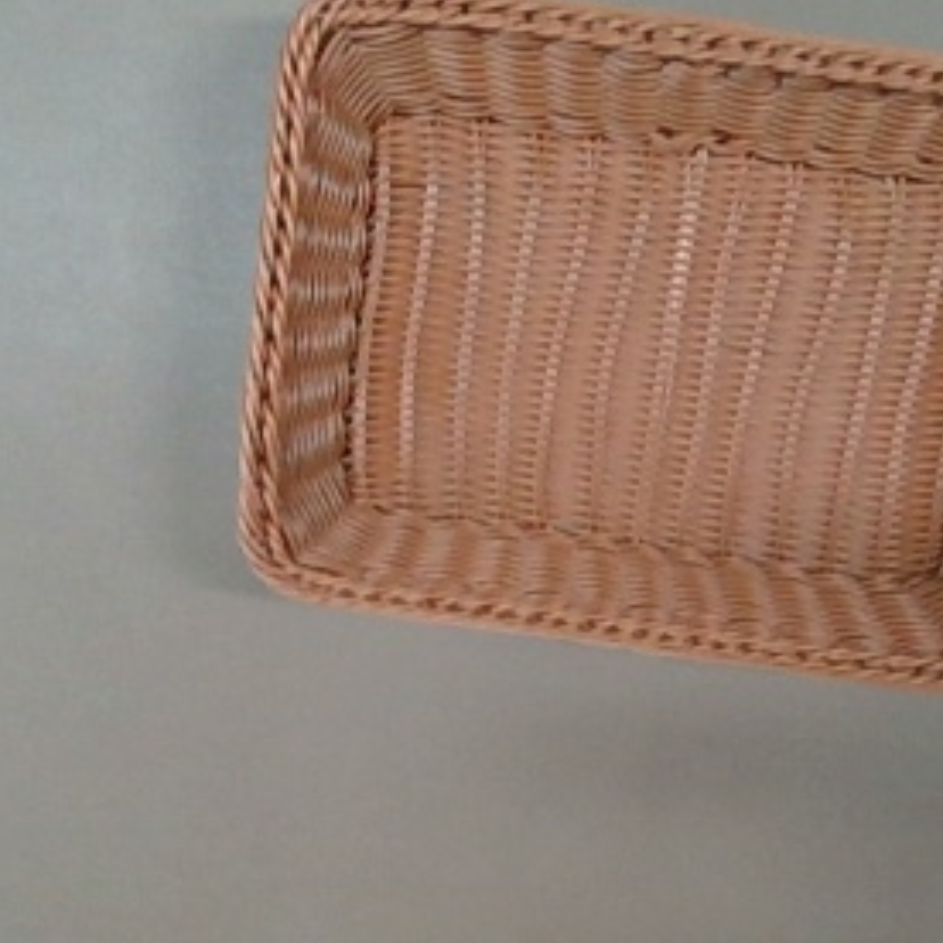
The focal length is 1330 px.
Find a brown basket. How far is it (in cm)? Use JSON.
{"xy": [678, 336], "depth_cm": 58.1}
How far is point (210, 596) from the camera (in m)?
0.609
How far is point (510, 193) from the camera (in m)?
0.570
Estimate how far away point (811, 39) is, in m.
0.505
